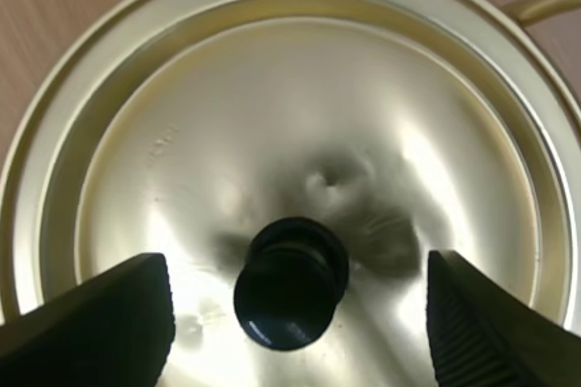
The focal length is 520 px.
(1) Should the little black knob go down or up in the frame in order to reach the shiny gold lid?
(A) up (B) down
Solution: A
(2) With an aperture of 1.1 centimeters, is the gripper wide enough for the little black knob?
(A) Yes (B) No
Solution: B
